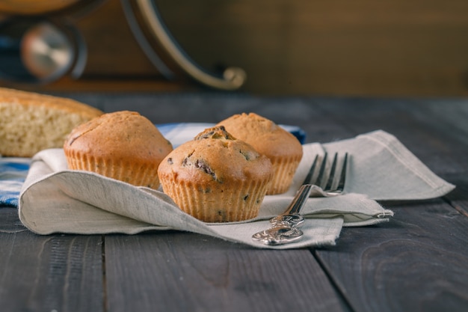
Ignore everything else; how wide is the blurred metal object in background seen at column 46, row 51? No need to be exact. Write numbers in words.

Seven centimetres.

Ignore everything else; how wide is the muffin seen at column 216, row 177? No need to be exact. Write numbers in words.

Seven centimetres.

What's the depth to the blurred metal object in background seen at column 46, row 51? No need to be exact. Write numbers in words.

One hundred thirty-six centimetres.

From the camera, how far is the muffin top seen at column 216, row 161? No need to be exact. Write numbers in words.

Seventy-two centimetres.

